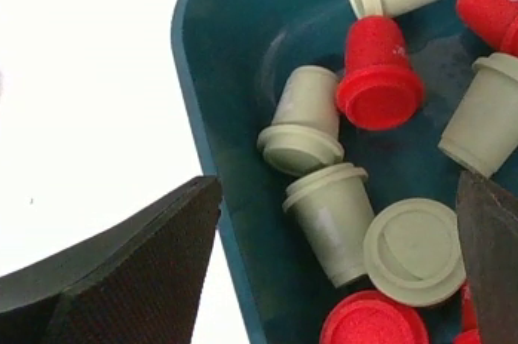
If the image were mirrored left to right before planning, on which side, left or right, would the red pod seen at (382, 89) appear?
Left.

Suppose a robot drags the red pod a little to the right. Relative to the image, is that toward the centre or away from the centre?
Away from the centre.

